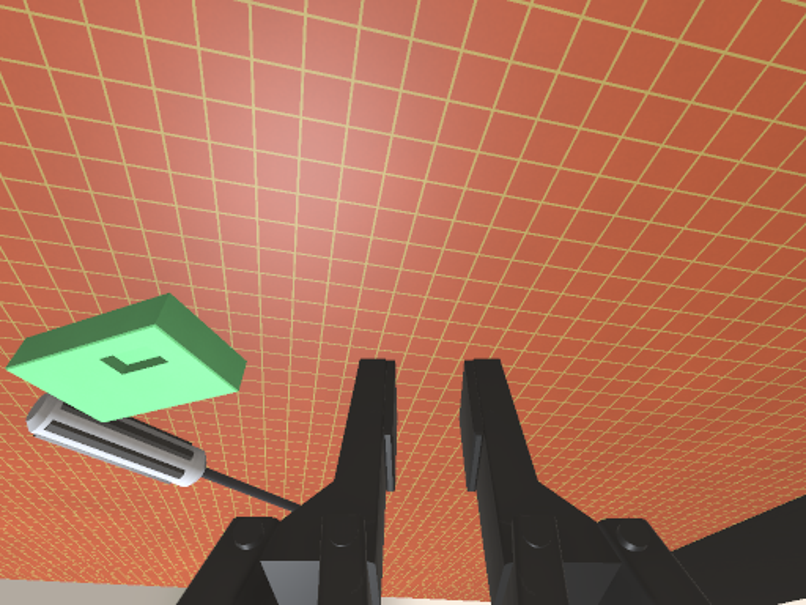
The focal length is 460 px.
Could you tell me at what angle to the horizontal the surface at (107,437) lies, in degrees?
around 68°
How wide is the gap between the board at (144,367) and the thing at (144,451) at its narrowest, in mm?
around 6 millimetres
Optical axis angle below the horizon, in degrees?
around 42°
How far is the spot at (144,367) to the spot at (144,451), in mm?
around 65 millimetres
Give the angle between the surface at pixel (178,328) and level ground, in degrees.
around 90°
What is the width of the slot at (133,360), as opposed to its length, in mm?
around 9 millimetres
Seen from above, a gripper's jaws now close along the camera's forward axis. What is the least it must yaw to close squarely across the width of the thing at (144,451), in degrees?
around 55°
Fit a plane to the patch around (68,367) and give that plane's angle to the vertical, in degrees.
around 90°
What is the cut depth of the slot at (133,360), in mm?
around 4 millimetres
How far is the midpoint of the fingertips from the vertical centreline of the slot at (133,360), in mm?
around 93 millimetres
